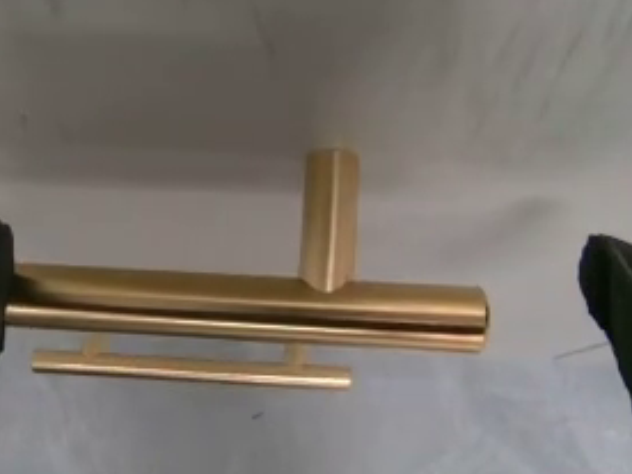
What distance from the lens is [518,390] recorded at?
1.686 feet

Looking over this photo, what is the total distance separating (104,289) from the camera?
140mm

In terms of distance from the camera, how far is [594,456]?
1.661 feet

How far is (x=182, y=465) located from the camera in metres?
0.49

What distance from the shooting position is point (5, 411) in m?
0.49

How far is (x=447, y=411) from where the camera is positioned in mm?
509

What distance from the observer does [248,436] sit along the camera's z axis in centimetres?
49.8

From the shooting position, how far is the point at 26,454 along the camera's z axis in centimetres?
48.5

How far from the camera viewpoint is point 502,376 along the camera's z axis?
51.5 cm
